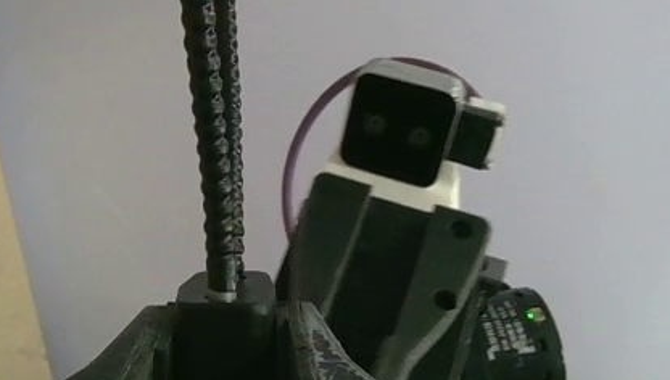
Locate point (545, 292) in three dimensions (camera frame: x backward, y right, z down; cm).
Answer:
(-77.7, 22.7, 11.2)

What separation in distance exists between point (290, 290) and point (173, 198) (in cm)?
53.7

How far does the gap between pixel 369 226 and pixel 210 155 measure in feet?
0.464

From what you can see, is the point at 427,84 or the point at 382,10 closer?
the point at 427,84

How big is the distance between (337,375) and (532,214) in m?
0.698

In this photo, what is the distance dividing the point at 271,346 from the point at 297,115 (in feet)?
2.039

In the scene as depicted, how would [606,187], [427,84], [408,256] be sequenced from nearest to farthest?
[408,256] < [427,84] < [606,187]

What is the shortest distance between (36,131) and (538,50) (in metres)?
0.540

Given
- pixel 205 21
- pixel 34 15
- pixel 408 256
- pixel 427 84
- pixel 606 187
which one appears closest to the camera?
pixel 205 21

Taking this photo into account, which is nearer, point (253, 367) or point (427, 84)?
point (253, 367)

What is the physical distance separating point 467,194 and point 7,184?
497mm

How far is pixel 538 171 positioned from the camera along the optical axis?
2.500 ft

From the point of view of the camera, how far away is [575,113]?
75.8 centimetres

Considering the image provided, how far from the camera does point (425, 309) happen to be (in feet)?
0.727

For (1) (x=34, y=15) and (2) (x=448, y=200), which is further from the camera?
(1) (x=34, y=15)

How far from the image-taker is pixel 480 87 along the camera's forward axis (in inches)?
29.48

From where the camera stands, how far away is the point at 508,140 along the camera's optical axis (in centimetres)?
75.6

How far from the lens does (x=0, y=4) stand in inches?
27.72

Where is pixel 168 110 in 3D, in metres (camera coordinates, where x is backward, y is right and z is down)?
(-0.728, -0.179, -0.085)

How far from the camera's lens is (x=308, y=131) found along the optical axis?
0.736 m

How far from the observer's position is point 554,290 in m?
0.777

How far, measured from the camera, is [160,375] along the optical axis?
0.109m

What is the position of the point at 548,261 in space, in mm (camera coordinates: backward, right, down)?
(-774, 229, 78)
